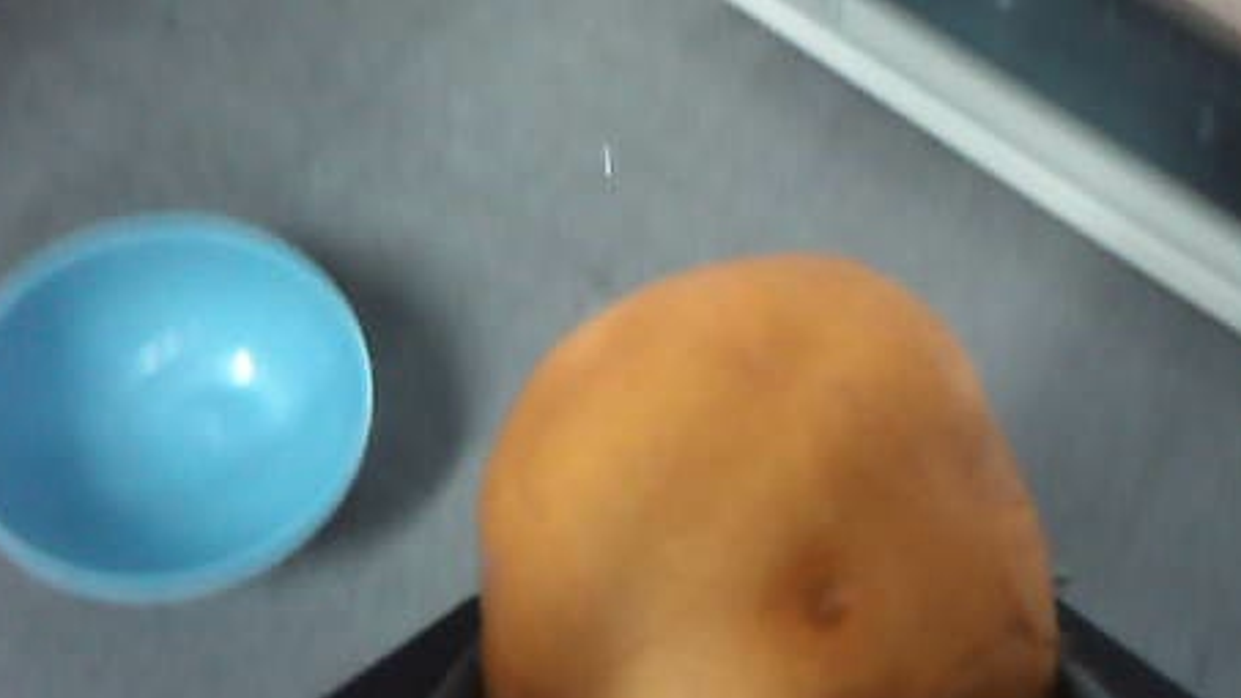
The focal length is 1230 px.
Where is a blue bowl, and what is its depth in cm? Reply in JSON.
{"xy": [160, 411], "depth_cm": 41.7}
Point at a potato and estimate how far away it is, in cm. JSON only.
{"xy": [768, 644], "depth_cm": 9.2}
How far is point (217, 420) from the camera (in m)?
0.421
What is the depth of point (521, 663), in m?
0.101
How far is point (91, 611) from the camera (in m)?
0.410
